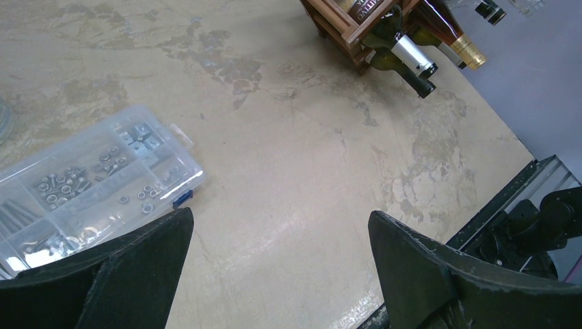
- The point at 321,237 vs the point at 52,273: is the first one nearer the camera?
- no
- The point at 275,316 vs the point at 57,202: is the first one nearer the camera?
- no
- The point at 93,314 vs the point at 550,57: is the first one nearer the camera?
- yes
